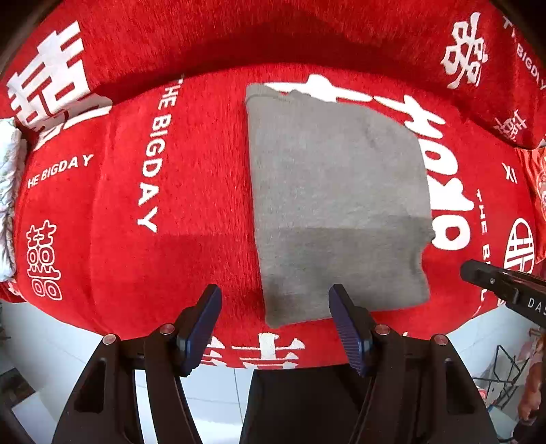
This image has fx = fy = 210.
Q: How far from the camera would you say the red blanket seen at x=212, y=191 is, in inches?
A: approximately 10.0 in
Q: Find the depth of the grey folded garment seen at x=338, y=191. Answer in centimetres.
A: approximately 21.5 cm
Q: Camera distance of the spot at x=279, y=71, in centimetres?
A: approximately 29.2 cm
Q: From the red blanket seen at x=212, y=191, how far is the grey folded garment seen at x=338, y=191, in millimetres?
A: approximately 154 mm
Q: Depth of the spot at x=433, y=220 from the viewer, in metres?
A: approximately 0.271 m
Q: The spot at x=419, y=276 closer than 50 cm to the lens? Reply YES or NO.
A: YES
